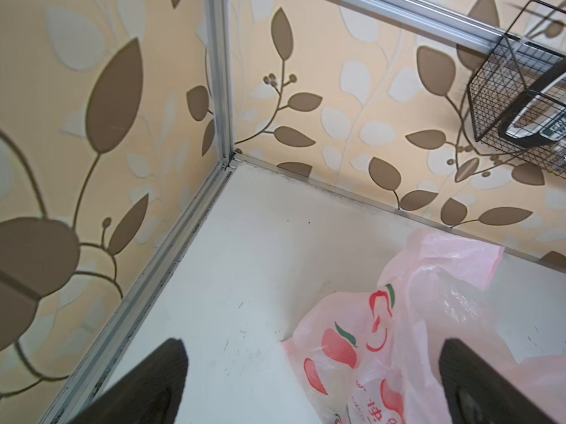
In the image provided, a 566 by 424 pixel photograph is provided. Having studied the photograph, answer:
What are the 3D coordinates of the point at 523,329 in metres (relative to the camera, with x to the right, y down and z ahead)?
(0.543, 0.248, 0.523)

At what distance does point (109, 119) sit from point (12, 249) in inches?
6.52

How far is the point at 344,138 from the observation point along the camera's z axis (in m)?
0.624

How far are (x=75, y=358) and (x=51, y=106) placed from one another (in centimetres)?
37.5

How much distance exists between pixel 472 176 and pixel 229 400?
0.661 metres

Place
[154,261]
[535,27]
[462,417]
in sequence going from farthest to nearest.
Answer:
[154,261], [535,27], [462,417]

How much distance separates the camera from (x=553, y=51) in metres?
0.347

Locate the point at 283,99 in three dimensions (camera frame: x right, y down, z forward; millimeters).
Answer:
(4, -247, 610)

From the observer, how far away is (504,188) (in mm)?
555

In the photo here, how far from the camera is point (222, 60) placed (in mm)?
550

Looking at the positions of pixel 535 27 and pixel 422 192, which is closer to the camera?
pixel 535 27

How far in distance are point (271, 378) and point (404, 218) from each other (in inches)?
18.88

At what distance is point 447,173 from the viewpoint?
58.6 cm

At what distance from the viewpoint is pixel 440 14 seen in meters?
0.384

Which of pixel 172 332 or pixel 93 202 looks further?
pixel 172 332

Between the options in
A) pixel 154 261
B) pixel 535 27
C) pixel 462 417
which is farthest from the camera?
pixel 154 261

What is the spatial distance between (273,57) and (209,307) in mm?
485

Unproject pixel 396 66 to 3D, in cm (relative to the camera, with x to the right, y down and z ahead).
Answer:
(22.3, -26.7, 47.5)

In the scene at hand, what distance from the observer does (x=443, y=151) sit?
1.818ft

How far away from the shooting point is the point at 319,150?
2.224 feet

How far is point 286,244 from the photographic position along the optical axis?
597mm

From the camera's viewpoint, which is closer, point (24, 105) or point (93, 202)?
point (24, 105)

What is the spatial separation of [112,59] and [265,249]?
0.391m
